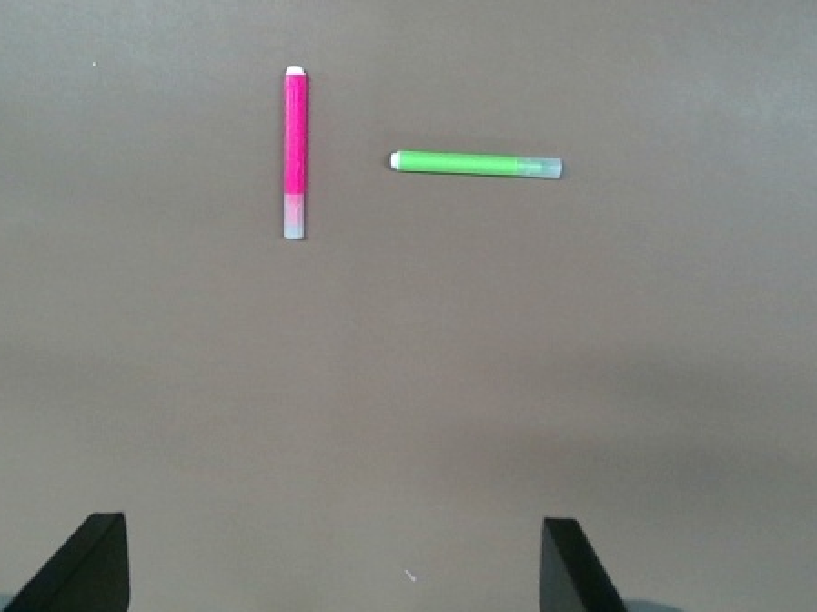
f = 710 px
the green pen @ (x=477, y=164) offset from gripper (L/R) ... Right 8.4 cm.
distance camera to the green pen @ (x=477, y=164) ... 55.0 cm.
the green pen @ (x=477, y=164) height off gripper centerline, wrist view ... Up 10.4 cm.
